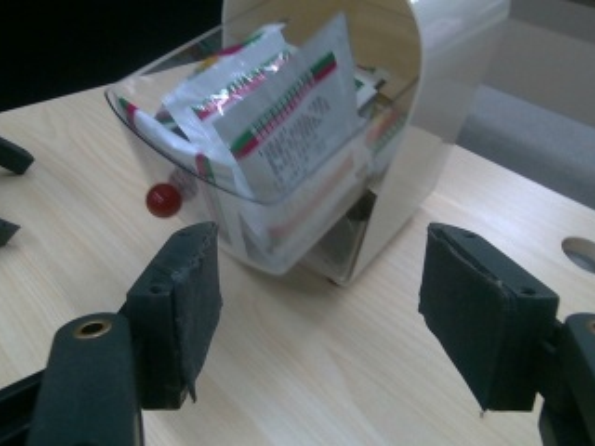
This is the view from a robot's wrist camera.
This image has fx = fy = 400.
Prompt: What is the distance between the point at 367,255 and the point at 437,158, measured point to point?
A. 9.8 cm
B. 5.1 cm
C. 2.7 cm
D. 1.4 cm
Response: A.

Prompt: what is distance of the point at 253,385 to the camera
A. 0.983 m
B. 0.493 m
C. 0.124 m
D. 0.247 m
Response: D.

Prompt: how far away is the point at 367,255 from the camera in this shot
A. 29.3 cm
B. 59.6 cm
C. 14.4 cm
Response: A.

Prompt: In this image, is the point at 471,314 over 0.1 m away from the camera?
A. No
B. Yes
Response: A.

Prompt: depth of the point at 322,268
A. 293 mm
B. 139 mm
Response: A.

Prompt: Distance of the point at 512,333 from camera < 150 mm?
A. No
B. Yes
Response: B.

